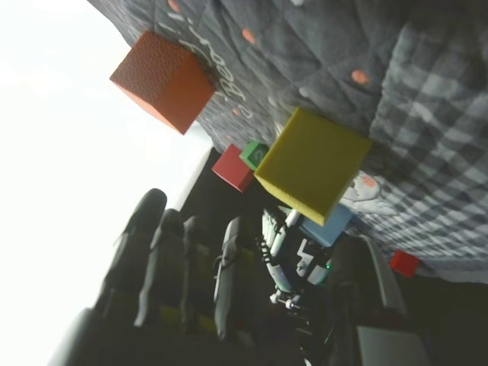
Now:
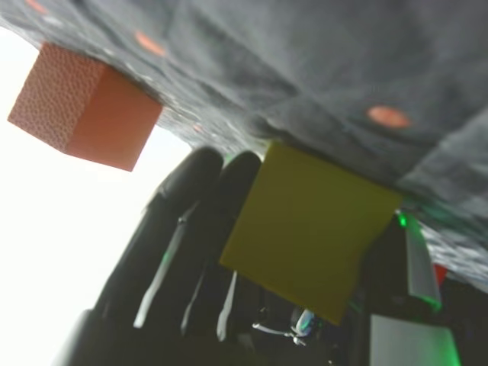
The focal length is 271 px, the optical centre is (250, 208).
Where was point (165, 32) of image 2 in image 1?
[263, 30]
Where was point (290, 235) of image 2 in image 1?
[303, 161]
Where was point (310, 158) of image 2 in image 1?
[320, 118]
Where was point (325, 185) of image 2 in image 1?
[327, 134]
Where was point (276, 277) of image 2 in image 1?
[291, 185]
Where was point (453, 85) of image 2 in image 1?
[378, 56]
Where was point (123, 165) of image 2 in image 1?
[179, 126]
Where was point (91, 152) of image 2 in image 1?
[165, 108]
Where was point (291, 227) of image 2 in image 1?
[304, 156]
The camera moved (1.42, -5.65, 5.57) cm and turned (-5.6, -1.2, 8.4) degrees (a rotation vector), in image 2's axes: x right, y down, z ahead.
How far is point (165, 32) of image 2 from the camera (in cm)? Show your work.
Match in image 1: (263, 30)
Lens distortion: too large to triangulate
Depth ≈ 5.7 cm
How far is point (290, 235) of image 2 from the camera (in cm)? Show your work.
Match in image 1: (303, 161)
Lens distortion: small
With the camera's turn undone = (303, 161) rotated by (5.6, 1.2, -8.4) degrees = (301, 125)
Disparity in y = 125 - 235 = -110 px
Pixels from centre = 125 - 208 = -83 px
Depth = (focal length × move down - pixels from centre × move ahead) / disparity = (271 × (-5.65) - (-83) × 5.57) / (-110) = (-1531.15 - (-462.31)) / (-110) = -1068.84 / (-110) = 9.7 cm
